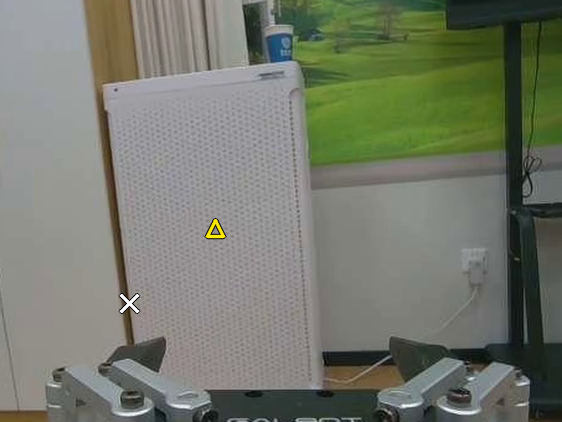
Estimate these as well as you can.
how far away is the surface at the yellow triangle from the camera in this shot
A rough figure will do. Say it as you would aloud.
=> One hundred thirty-eight centimetres
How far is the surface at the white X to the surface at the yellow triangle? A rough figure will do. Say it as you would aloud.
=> Thirty-five centimetres
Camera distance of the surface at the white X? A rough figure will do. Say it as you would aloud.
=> One hundred forty-three centimetres
